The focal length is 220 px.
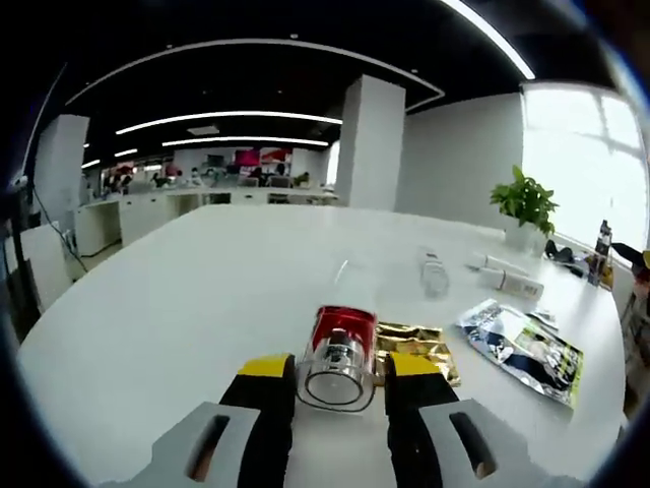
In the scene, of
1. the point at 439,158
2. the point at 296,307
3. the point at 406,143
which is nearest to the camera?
the point at 296,307

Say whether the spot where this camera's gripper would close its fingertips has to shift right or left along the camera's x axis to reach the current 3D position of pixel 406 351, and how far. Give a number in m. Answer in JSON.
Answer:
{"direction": "right", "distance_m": 0.055}

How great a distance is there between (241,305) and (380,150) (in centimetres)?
291.0

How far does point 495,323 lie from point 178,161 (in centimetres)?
641.3

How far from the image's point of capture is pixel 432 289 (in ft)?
0.77

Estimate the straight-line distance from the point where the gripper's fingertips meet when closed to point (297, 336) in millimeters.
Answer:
39

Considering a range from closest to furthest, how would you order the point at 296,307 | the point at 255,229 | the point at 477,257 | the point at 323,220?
the point at 296,307 < the point at 477,257 < the point at 255,229 < the point at 323,220

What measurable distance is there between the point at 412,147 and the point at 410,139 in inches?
7.67

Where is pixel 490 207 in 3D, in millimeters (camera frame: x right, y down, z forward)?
(1864, -590, 2065)

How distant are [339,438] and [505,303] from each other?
0.27 m

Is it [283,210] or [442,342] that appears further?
[283,210]

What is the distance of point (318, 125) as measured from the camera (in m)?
4.69

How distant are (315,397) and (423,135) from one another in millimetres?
4016

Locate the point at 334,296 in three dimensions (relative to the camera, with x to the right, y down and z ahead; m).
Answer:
(-0.001, 0.040, 0.215)

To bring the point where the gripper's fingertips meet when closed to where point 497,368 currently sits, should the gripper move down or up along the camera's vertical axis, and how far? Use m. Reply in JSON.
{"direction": "down", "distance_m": 0.037}

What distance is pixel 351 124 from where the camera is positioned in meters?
2.58

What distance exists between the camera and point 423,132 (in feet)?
10.12

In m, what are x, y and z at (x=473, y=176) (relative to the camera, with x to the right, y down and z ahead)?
(1.804, -1.049, 2.249)

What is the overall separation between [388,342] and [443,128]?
3634mm

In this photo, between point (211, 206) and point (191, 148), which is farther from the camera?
point (191, 148)

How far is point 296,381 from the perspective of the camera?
0.09m

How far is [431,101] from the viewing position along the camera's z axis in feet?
8.52

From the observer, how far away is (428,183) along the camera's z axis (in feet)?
10.27

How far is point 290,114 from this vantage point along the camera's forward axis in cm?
372.0

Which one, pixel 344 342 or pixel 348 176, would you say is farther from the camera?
pixel 348 176

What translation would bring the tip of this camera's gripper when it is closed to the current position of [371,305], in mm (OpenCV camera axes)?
(37, -3, 80)

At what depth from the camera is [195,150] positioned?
4.21 meters
